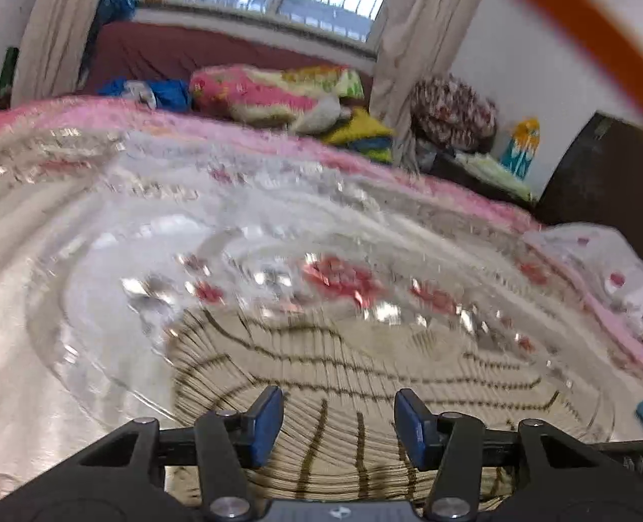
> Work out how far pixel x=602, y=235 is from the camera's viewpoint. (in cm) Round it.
That's 83 centimetres.
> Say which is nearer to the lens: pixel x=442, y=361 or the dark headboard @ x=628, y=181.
Pixel x=442, y=361 is in front.
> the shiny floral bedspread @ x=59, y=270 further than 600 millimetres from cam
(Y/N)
N.
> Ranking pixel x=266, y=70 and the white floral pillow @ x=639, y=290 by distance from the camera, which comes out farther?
Probably pixel x=266, y=70.
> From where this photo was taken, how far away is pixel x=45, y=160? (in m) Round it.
Roughly 0.46 metres from the viewpoint.
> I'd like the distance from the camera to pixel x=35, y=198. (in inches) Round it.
14 inches, roughly.
